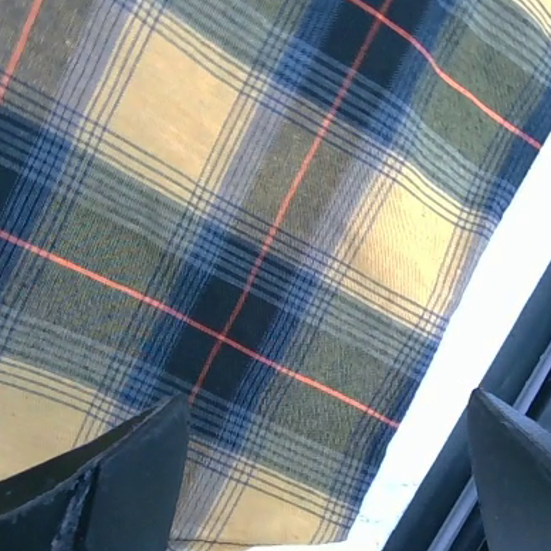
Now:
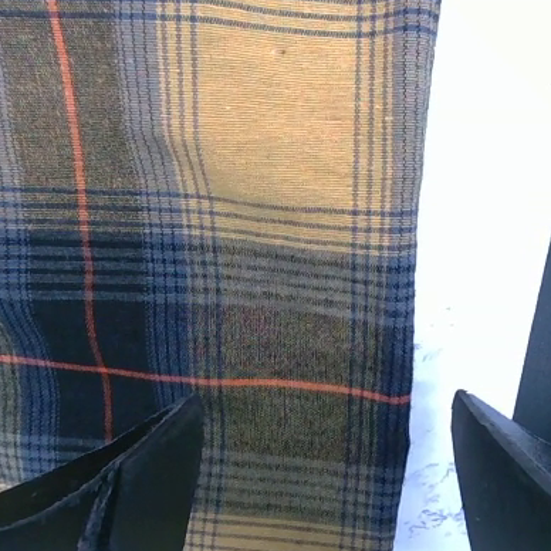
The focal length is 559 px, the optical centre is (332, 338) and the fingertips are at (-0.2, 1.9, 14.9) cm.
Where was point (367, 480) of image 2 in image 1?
[355, 470]
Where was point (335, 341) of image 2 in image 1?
[375, 376]
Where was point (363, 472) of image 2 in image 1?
[354, 464]
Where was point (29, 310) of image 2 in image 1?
[205, 280]
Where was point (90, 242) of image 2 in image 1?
[264, 257]
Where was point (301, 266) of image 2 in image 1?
[380, 325]
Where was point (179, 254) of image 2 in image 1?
[311, 288]
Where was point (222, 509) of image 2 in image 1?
[259, 460]
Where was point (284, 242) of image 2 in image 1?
[379, 308]
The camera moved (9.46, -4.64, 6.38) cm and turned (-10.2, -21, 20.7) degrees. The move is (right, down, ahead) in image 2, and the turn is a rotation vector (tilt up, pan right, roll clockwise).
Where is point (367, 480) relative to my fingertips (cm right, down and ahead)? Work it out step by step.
In image 1: (355, 470)
Lens distortion: small
Without the rotation = (355, 470) rotated by (10.2, 21, -20.7) degrees = (598, 320)
Shift in x = 598 - 367 = 231 px
Pixels from centre = 598 - 332 = 266 px
Depth = (focal length · move right - pixels from centre · move ahead) / shift = (559 · 9.46 - 266 · 6.38) / 231 = (5288.14 - 1697.08) / 231 = 3591.06 / 231 = 15.5 cm
Right of the camera = (x - centre x) · depth / focal length = (367 - 332) · 15.5 / 559 = 1.0 cm
Down from the camera = (y - centre y) · depth / focal length = (480 - 338) · 15.5 / 559 = 3.9 cm
From the fingertips = (right, down, depth) - fingertips = (1.0, 3.9, 15.5) - (-0.2, 1.9, 14.9) = (1.2, 2.0, 0.6) cm
Between the fingers? maybe
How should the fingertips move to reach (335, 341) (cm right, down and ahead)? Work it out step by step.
In image 1: (375, 376)
Lens distortion: small
Without the rotation = (375, 376) rotated by (10.2, 21, -20.7) degrees = (587, 216)
Shift in x = 587 - 335 = 252 px
Pixels from centre = 587 - 332 = 255 px
Depth = (focal length · move right - pixels from centre · move ahead) / shift = (559 · 9.46 - 255 · 6.38) / 252 = (5288.14 - 1626.9) / 252 = 3661.24 / 252 = 14.5 cm
Right of the camera = (x - centre x) · depth / focal length = (335 - 332) · 14.5 / 559 = 0.1 cm
Down from the camera = (y - centre y) · depth / focal length = (341 - 338) · 14.5 / 559 = 0.1 cm
From the fingertips = (right, down, depth) - fingertips = (0.1, 0.1, 14.5) - (-0.2, 1.9, 14.9) = (0.3, -1.8, -0.4) cm
Between the fingers? maybe
